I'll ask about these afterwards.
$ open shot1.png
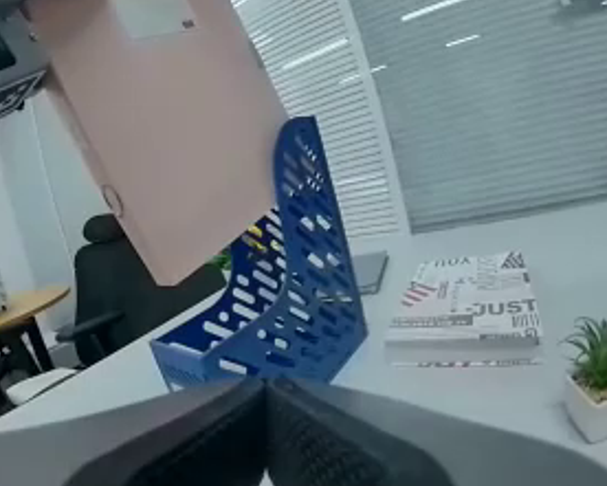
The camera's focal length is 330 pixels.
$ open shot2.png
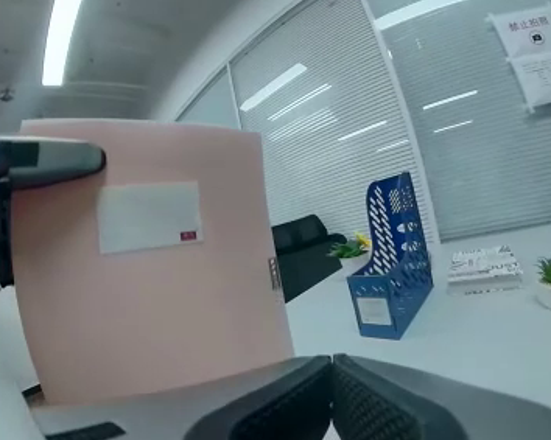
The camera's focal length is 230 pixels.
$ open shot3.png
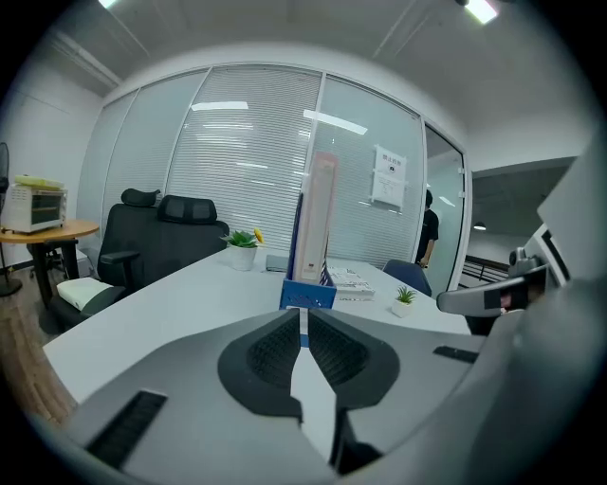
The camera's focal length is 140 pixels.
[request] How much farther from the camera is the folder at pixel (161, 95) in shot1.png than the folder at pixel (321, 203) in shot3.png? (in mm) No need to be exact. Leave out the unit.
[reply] 60
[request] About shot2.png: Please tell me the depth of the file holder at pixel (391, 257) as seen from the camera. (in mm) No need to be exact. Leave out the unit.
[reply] 524
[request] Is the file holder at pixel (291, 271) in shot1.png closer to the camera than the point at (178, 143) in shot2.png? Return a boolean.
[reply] False
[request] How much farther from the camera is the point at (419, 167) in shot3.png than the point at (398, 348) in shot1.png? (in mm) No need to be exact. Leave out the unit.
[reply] 667
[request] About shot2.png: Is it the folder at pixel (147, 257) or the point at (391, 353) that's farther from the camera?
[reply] point at (391, 353)
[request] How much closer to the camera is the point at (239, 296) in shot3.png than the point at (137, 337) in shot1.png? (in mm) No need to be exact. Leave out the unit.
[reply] 628
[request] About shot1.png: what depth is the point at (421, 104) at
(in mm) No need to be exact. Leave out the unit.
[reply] 815
